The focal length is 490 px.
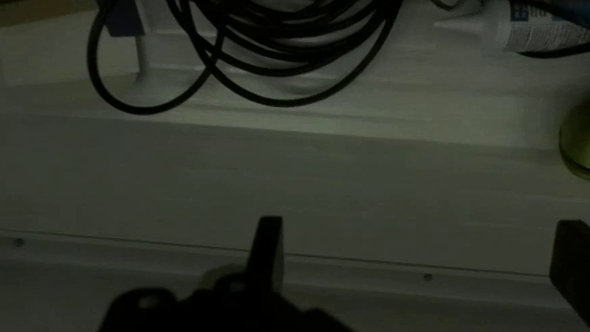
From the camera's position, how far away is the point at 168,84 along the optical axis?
427 mm

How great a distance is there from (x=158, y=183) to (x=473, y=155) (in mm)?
281

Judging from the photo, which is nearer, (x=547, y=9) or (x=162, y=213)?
(x=547, y=9)

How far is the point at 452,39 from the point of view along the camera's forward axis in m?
0.39

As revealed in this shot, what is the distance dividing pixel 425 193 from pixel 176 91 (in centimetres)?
23.4

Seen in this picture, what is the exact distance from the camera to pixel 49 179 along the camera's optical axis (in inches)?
18.45

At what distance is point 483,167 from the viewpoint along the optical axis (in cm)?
42.0

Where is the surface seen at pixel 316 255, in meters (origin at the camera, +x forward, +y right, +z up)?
(0.458, 0.020, -0.083)

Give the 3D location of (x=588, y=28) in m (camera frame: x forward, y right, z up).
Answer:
(0.337, 0.204, 0.096)

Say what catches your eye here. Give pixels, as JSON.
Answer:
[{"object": "black cable", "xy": [220, 9]}]

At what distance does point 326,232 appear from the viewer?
452mm

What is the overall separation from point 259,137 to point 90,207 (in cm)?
17.6

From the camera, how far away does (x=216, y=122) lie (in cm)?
43.4

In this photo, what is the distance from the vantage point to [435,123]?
414mm

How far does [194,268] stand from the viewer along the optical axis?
1.537 ft

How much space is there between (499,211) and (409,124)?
4.43 inches
